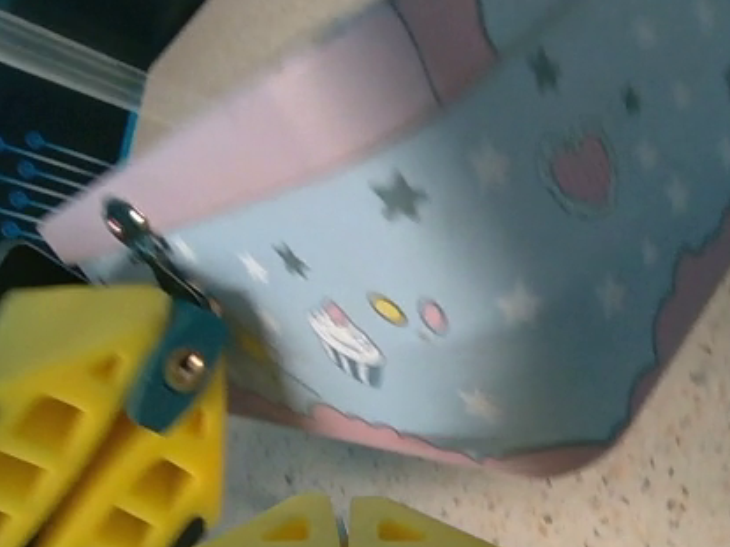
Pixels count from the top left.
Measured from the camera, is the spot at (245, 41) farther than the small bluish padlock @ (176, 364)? yes
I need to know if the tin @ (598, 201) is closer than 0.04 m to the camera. no
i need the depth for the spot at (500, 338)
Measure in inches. I'd estimate 3.9 in.
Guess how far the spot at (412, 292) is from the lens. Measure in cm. Maybe 10.0 cm.
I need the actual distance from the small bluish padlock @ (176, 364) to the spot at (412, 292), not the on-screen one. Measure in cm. Close to 5.4 cm.
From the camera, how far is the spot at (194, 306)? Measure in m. Looks like 0.134 m.
